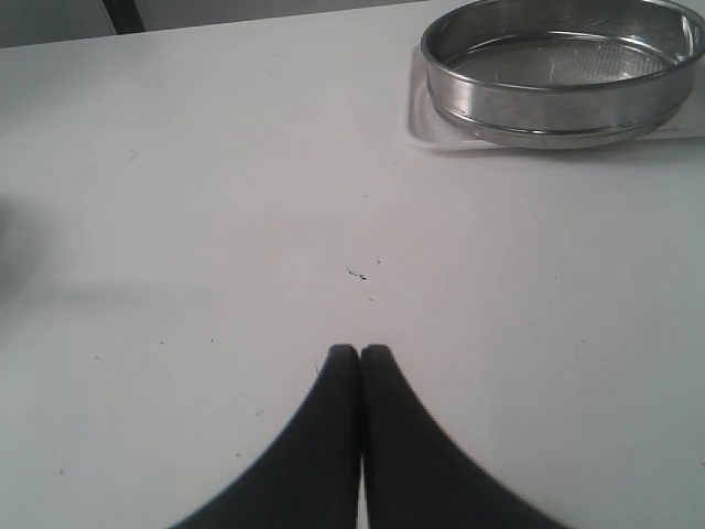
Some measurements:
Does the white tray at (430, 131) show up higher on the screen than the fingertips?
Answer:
yes
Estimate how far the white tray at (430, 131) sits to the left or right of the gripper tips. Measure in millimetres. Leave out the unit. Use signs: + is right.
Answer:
62
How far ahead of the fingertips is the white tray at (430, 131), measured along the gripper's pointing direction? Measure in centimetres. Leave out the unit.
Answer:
33.5
